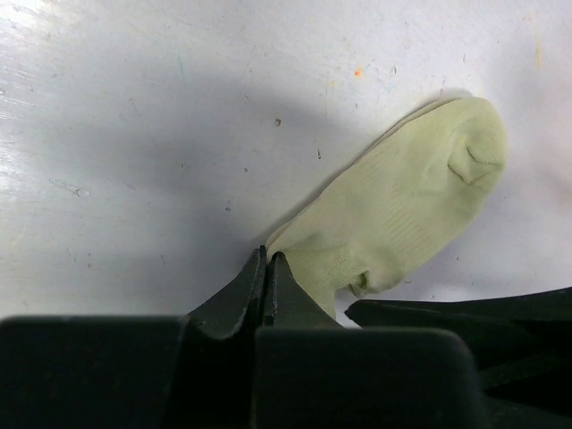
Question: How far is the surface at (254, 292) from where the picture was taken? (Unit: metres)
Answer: 0.096 m.

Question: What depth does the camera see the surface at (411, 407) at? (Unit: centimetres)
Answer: 2.9 cm.

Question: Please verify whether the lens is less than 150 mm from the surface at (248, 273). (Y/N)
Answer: Y.

